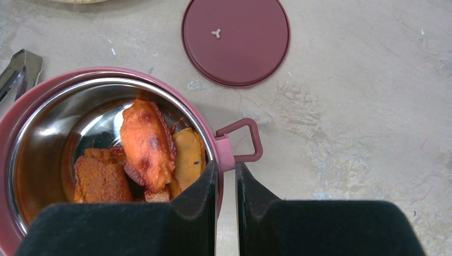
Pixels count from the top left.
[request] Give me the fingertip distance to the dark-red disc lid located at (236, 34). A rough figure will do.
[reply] 237 millimetres
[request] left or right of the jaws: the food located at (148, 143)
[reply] left
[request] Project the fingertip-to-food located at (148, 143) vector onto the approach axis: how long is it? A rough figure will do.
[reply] 32 millimetres
